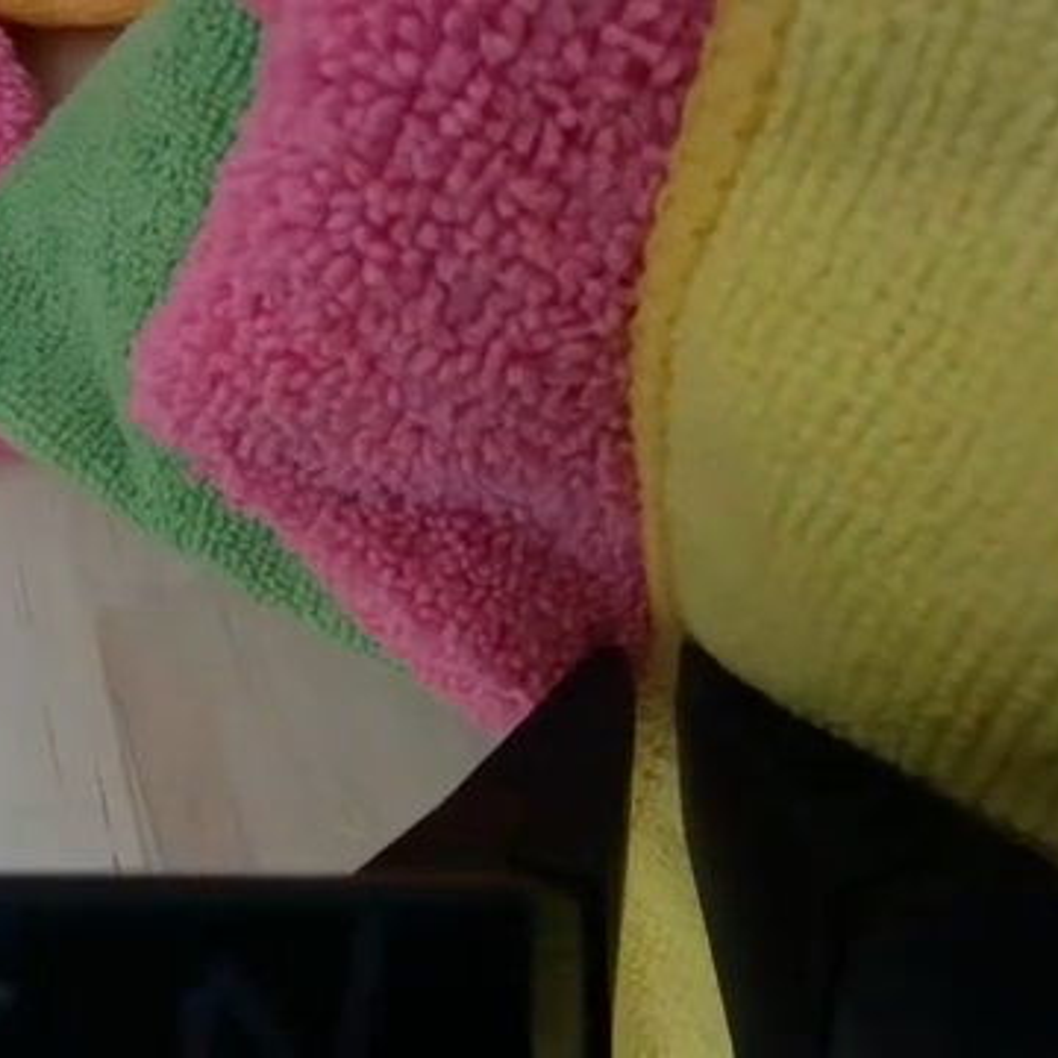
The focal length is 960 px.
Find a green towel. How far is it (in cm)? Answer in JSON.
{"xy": [30, 307], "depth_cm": 12.8}
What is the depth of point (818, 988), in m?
0.07
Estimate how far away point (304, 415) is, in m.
0.08
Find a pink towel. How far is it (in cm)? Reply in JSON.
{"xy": [383, 348], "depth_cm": 7.8}
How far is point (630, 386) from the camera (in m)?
0.08
